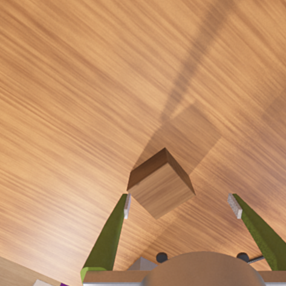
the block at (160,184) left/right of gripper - Left.
